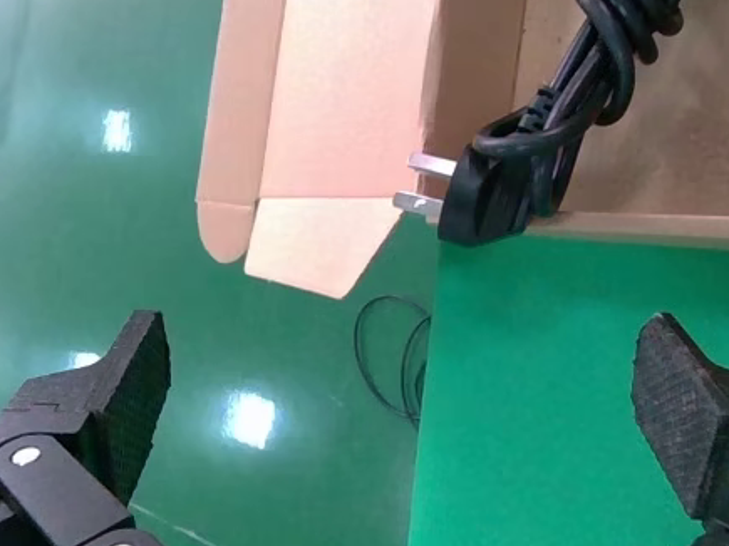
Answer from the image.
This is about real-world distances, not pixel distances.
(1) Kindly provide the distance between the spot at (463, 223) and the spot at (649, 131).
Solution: Somewhere around 9.8 cm.
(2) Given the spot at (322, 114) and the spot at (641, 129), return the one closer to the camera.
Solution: The spot at (641, 129) is closer to the camera.
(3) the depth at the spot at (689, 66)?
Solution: Its depth is about 27.3 cm.
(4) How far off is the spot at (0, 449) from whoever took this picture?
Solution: About 10.6 cm from the camera.
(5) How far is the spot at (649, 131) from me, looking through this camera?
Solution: Depth: 28.1 cm.
